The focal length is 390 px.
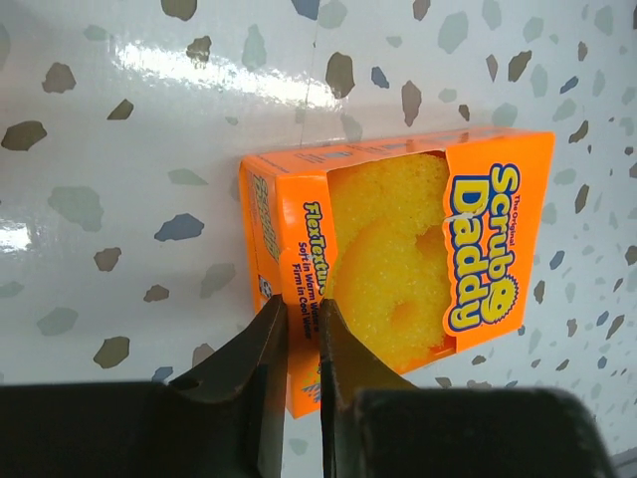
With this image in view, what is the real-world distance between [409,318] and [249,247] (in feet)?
0.25

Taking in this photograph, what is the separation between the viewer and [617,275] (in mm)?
318

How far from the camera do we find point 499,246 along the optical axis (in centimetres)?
17.7

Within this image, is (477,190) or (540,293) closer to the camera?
(477,190)

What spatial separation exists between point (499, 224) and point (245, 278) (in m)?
0.12

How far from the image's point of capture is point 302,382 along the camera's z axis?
0.483 feet

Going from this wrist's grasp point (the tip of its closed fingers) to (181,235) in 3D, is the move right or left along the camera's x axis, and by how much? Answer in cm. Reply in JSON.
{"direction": "left", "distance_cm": 5.2}

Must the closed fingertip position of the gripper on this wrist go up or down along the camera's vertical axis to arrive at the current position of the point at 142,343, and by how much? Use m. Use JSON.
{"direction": "down", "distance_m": 0.020}

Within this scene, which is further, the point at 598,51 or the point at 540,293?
the point at 540,293

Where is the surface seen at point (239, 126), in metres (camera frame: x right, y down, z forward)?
(-0.036, -0.048, 0.161)

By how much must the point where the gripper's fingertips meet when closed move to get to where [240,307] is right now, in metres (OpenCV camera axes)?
(-0.032, 0.006, 0.036)

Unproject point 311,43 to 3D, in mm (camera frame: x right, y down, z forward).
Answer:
(-6, -84, 164)

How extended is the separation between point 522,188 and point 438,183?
0.159 ft

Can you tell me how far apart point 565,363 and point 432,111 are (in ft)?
0.84

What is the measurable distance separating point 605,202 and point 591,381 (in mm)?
175

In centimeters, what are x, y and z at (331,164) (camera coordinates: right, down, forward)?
(0.2, -2.6, 13.2)

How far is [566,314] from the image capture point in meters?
0.30

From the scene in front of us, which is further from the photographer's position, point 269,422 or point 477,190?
point 477,190

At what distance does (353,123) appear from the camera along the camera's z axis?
0.18 m

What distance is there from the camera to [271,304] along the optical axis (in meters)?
0.13

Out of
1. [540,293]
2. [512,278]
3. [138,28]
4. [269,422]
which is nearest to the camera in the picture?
[269,422]

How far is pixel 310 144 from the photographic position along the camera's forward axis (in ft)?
0.58

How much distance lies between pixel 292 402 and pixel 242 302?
5.4 cm

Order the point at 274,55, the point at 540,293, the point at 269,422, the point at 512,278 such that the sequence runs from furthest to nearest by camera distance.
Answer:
the point at 540,293, the point at 512,278, the point at 274,55, the point at 269,422

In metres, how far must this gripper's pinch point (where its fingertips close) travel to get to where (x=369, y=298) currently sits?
0.03

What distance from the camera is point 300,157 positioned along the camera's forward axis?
14.8 centimetres

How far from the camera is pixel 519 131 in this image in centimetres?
17.6
